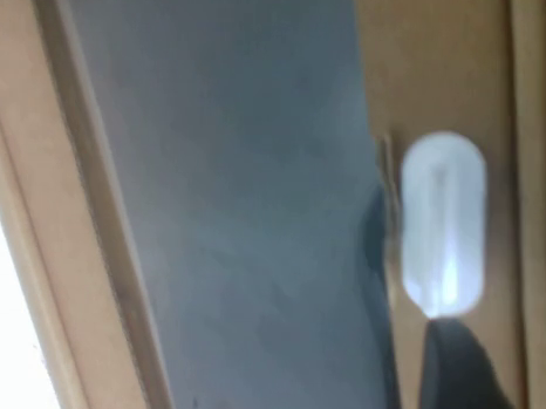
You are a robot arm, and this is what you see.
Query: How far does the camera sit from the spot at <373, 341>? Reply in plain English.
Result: Roughly 16.3 cm.
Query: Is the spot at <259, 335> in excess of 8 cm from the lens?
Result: Yes.
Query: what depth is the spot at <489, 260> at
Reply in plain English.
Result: It's 13.5 cm away.
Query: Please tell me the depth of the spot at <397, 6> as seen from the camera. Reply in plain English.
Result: Close to 12.4 cm.
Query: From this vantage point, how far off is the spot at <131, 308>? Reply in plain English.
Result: That's 18.5 cm.
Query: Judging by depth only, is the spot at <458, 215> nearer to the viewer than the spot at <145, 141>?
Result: Yes.
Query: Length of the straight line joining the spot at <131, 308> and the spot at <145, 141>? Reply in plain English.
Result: That's roughly 4.7 cm.
